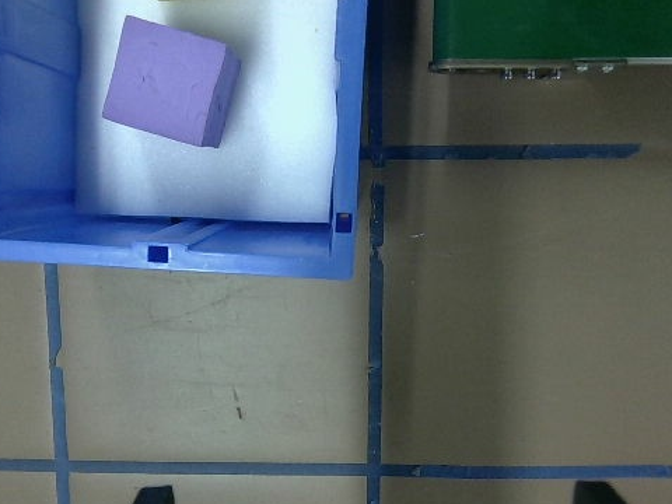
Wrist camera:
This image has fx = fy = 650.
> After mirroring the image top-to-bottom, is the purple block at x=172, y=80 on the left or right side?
left
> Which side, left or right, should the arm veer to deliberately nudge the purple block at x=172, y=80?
left
